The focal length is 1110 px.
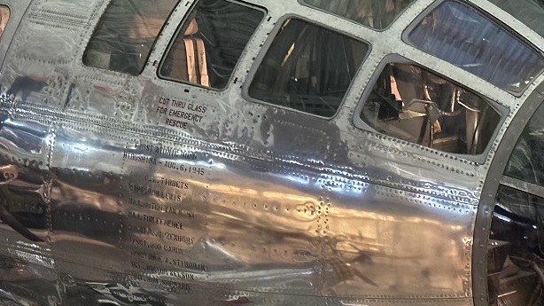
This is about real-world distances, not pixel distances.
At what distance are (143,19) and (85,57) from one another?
11.9 inches

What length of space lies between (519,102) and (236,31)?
120 cm

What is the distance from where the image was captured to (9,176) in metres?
4.80

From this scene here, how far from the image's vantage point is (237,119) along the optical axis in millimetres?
4453

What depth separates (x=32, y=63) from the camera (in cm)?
490

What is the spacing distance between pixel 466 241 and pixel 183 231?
3.69 ft

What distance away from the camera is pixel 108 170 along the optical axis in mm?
4583

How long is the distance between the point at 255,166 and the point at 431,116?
2.35 ft

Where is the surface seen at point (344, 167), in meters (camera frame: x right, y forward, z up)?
(0.28, 4.28, -0.05)

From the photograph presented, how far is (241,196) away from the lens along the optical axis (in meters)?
4.38

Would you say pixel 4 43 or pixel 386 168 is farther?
pixel 4 43

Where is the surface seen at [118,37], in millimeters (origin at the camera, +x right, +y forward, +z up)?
(-666, 4792, 499)

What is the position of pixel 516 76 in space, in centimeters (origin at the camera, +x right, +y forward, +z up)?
(96, 436, 30)

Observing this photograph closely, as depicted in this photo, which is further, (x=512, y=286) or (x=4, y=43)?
(x=4, y=43)

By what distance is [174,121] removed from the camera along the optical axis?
4535 millimetres

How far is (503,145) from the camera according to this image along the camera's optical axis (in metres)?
4.19

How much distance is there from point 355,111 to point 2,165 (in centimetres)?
160

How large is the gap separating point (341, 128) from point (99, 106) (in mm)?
1070

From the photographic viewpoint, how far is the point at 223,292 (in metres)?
4.43

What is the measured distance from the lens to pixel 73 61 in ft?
15.8
